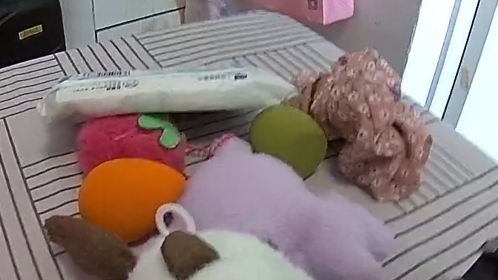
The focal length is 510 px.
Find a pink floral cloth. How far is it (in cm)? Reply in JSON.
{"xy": [367, 120], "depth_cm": 26.0}
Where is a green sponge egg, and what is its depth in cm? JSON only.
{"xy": [289, 138], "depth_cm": 26.3}
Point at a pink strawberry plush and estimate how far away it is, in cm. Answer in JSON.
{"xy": [130, 138], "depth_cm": 24.2}
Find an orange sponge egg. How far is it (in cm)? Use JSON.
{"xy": [130, 191], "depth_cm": 21.8}
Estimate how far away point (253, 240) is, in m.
0.165
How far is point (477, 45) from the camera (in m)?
0.826
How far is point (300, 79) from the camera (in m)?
0.321
